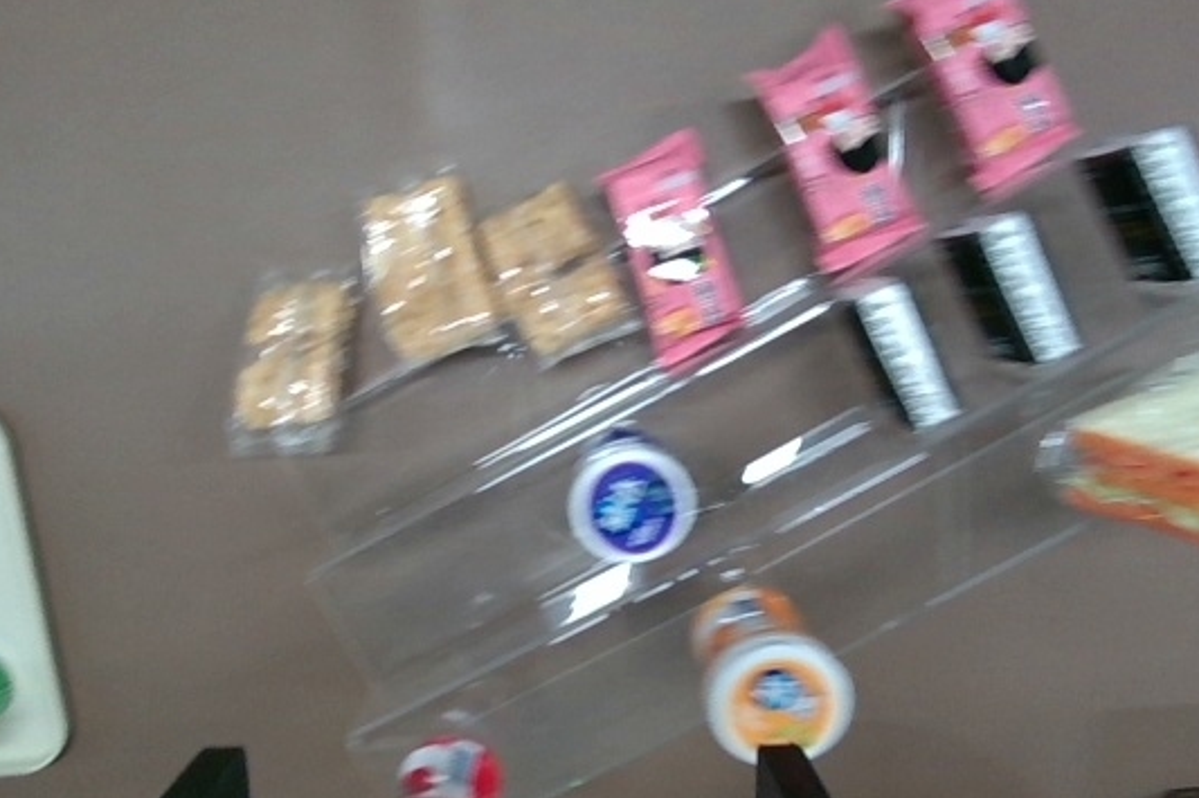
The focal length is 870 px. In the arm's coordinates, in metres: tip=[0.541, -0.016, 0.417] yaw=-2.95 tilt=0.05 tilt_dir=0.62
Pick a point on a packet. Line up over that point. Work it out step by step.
Packet: at (817, 102)
Going straight down, the gripper lands at: (573, 488)
Offset right in the image ≈ 0.135 m
Offset up in the image ≈ 0.197 m
Image right, in the arm's axes = (cos(yaw), sin(yaw)) = (cos(-2.95), sin(-2.95)) = (-0.982, -0.190)
Image up, in the arm's axes = (-sin(yaw), cos(yaw)) = (0.190, -0.982)
Move = offset right × image right + offset up × image up = 0.135 × (-0.982, -0.190) + 0.197 × (0.190, -0.982) = (-0.095, -0.219) m
New position = tip + move = (0.541, -0.016) + (-0.095, -0.219) = (0.446, -0.235) m
Length of the move = √((-0.095)² + (-0.219)²) = 0.239 m
Lined up before moving (within 0.02 m)? 0.239 ≥ 0.02, so no
